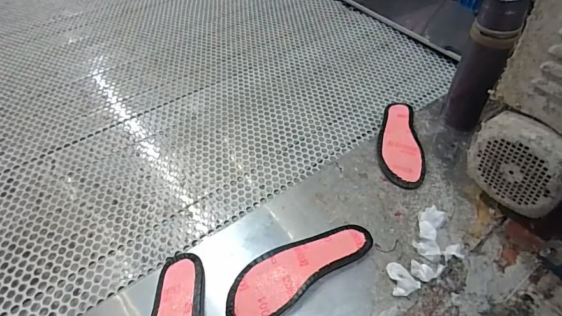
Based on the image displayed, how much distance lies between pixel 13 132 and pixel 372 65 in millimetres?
785

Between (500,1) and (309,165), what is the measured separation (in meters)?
0.409

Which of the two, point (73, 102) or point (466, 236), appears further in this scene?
point (73, 102)

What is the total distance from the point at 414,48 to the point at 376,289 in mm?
663

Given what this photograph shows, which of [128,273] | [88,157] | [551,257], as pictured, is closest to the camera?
[551,257]

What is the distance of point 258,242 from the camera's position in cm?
54.4

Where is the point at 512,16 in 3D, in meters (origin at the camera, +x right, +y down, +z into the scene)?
(0.345, -0.211, 0.509)

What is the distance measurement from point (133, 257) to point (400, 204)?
0.422 metres

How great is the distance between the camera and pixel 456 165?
0.625m

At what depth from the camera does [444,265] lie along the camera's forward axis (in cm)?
49.9

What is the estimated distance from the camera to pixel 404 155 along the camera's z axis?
0.626 meters

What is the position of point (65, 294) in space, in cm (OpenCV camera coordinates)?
(-30.1, 19.1, 55.6)

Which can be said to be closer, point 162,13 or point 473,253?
point 473,253

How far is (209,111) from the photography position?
2.610ft

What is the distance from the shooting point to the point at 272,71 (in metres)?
0.883

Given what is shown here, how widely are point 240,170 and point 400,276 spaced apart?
336mm

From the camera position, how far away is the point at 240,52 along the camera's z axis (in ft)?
3.083

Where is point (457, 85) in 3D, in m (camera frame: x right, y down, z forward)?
(0.326, -0.135, 0.644)

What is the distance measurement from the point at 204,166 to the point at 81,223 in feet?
0.698

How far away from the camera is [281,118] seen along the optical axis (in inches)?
30.32

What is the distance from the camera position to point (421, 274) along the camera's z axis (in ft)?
1.619

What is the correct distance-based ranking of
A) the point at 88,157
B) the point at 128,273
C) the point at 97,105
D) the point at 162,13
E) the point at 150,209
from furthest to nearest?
the point at 162,13 > the point at 97,105 > the point at 88,157 > the point at 150,209 > the point at 128,273

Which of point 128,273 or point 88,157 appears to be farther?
point 88,157
